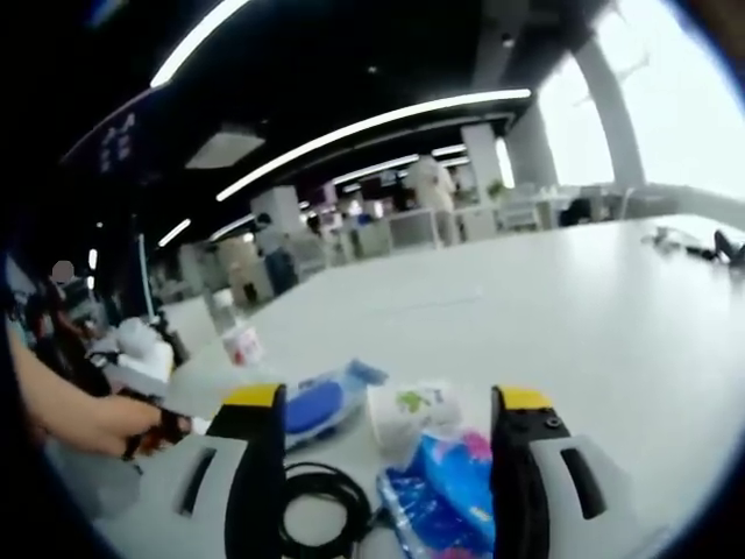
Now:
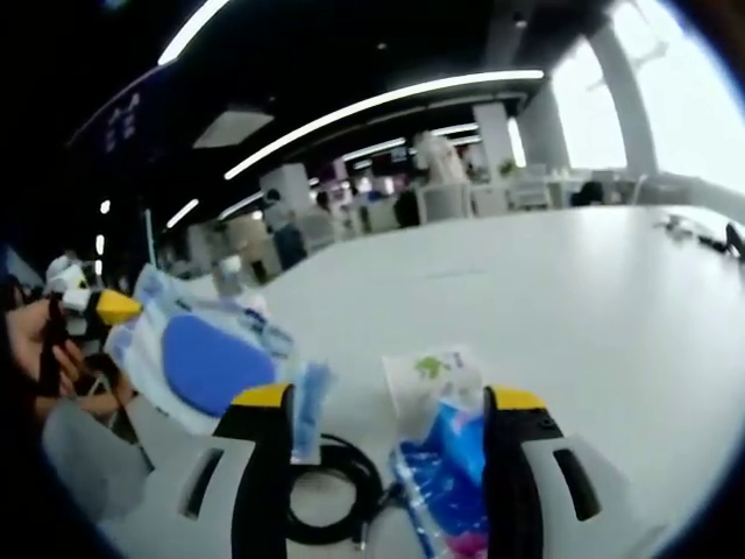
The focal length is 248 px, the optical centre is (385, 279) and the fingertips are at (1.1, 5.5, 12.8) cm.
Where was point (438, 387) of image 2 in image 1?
[418, 421]
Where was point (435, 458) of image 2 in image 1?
[418, 482]
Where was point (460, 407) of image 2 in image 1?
[440, 437]
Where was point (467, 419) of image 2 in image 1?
[447, 448]
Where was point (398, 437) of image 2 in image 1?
[383, 465]
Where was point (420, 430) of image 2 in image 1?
[403, 458]
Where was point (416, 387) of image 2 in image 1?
[397, 420]
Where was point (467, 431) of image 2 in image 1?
[447, 459]
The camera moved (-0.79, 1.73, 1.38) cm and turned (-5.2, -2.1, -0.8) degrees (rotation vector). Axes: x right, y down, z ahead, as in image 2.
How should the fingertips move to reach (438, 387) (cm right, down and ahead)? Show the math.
In image 1: (418, 421)
Lens distortion: noticeable, but triangulation still works here
Without the rotation = (418, 421) rotated by (5.2, 2.1, 0.8) degrees = (424, 394)
Shift in x = 424 - 438 = -14 px
Pixels from centre = 424 - 385 = 39 px
Depth = (focal length * move right - pixels from centre * move ahead) / shift = (248 * (-0.79) - 39 * 1.38) / (-14) = (-195.92 - 53.82) / (-14) = -249.74 / (-14) = 17.8 cm
Right of the camera ~ 4.2 cm
Down from the camera ~ 8.5 cm
Offset = (right, down, depth) - fingertips = (4.2, 8.5, 17.8) - (1.1, 5.5, 12.8) = (3.1, 3.0, 5.0) cm
Between the fingers? no
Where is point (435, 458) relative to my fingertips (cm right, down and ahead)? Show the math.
In image 1: (418, 482)
Lens distortion: too large to triangulate
Estimated depth ~ 15.0 cm
Right of the camera ~ 3.9 cm
Down from the camera ~ 13.6 cm
Offset = (right, down, depth) - fingertips = (3.9, 13.6, 15.0) - (1.1, 5.5, 12.8) = (2.8, 8.1, 2.2) cm
Between the fingers? no
